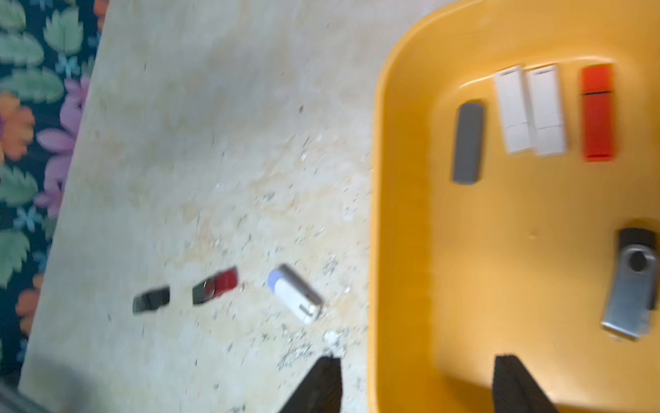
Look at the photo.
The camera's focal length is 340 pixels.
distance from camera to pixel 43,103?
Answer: approx. 66.5 centimetres
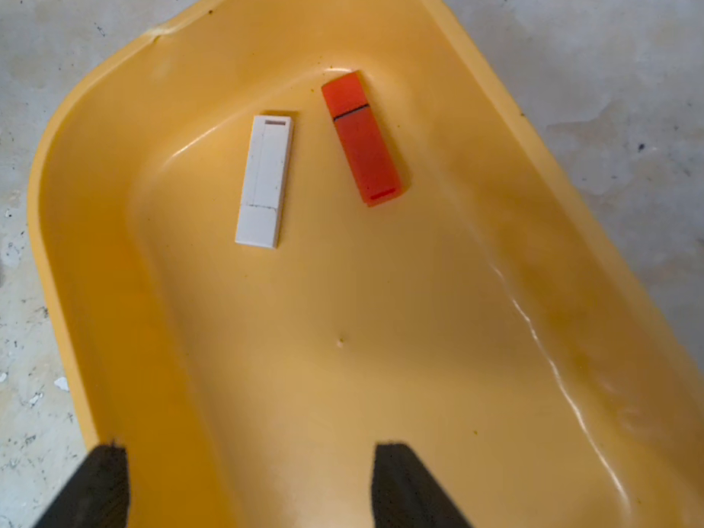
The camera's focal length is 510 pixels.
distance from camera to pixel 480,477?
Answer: approx. 21.4 centimetres
